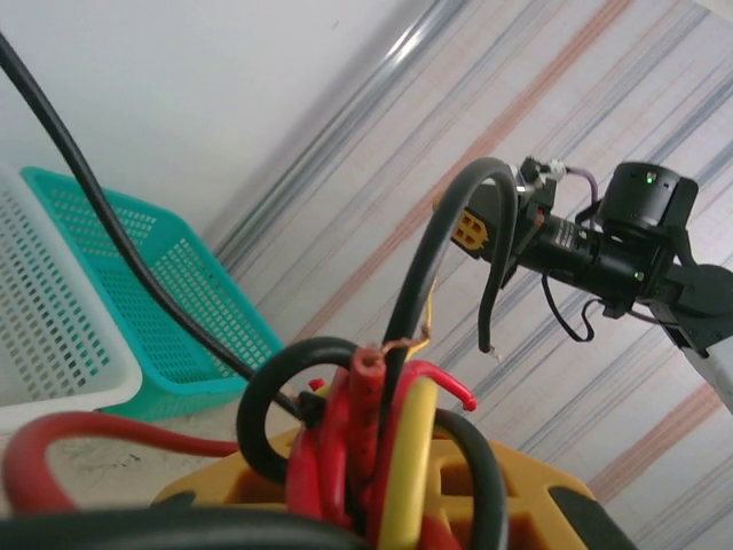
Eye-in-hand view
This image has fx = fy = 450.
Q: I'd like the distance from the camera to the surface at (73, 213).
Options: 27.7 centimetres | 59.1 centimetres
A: 59.1 centimetres
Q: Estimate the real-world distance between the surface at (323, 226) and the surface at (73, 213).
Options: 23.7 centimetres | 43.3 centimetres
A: 43.3 centimetres
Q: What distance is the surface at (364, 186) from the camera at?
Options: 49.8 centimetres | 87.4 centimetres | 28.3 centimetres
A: 87.4 centimetres
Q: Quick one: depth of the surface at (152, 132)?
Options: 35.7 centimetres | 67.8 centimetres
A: 67.8 centimetres
